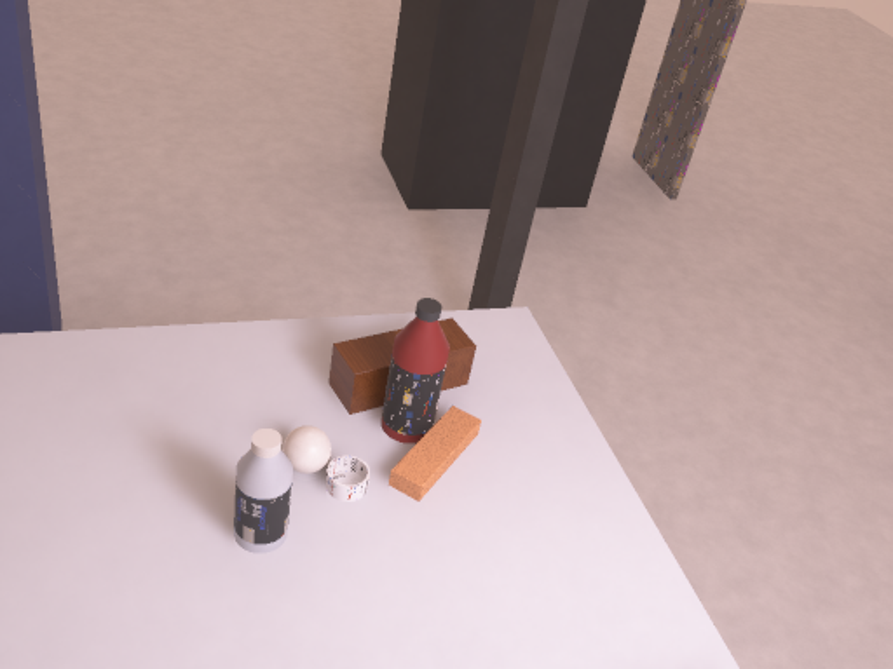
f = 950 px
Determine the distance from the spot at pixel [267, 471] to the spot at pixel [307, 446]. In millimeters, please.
134

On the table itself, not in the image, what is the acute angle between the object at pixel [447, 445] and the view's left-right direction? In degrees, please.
60

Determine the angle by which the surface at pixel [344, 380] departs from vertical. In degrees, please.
0

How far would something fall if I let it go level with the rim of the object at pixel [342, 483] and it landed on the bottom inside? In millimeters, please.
22

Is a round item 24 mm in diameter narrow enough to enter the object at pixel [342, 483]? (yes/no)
yes

